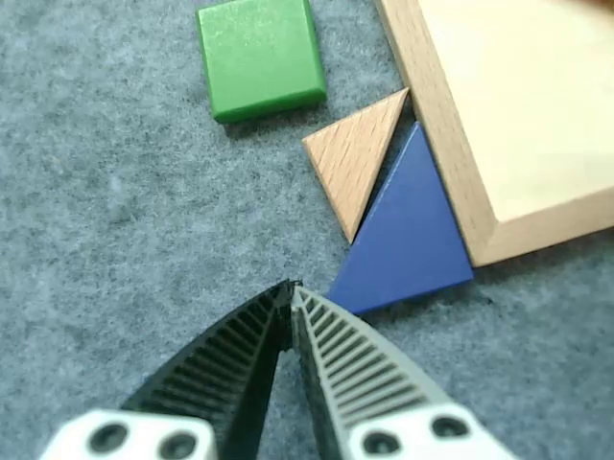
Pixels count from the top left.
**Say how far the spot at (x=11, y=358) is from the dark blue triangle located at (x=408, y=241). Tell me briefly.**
I get 13.2 centimetres.

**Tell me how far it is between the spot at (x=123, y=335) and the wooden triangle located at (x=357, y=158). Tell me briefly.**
Straight line: 9.1 centimetres.

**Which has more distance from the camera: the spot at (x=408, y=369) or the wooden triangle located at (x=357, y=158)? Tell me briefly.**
It's the wooden triangle located at (x=357, y=158).

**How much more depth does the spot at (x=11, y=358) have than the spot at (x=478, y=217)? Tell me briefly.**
My estimate is 2.1 centimetres.

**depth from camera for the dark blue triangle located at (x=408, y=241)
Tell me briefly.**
Estimated at 12.0 centimetres.

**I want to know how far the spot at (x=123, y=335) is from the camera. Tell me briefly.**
13.8 centimetres or so.

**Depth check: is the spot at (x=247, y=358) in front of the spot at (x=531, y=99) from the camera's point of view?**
yep

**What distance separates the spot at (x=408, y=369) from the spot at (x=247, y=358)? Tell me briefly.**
roughly 3.5 centimetres

